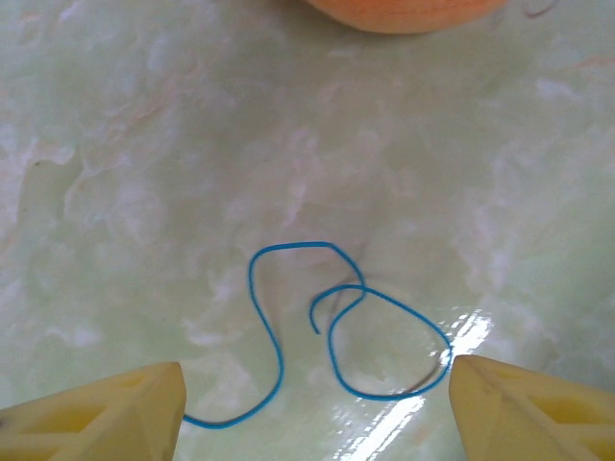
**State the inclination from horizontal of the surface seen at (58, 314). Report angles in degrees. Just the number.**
0

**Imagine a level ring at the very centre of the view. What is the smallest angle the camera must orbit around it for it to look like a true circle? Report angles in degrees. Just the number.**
5

